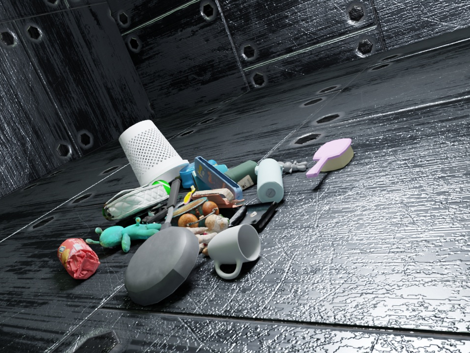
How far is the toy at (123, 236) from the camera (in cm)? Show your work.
Edge pixels: (86, 242), (160, 223)
Actual size ≈ 20.4 cm
Size in pixels = √((160 - 86)² + (242 - 223)²) = 76 px
Focal length ≈ 450 px
Depth = focal length · actual size / size in pixels = 450 · 20.4 / 76 = 120.8 cm
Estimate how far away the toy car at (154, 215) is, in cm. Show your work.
Edge pixels: (141, 221), (167, 211)
Actual size ≈ 7.9 cm
Size in pixels = √((167 - 141)² + (221 - 211)²) = 28 px
Depth = focal length · actual size / size in pixels = 450 · 7.9 / 28 = 127.0 cm
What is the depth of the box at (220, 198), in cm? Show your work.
Edge pixels: (191, 199), (244, 199)
Actual size ≈ 13.5 cm
Size in pixels = 244 - 191 = 53 px
Depth = focal length · actual size / size in pixels = 450 · 13.5 / 53 = 114.6 cm
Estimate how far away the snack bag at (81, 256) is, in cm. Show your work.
Edge pixels: (63, 242), (92, 274)
Actual size ≈ 11.2 cm
Size in pixels = √((92 - 63)² + (274 - 242)²) = 43 px
Depth = focal length · actual size / size in pixels = 450 · 11.2 / 43 = 117.2 cm
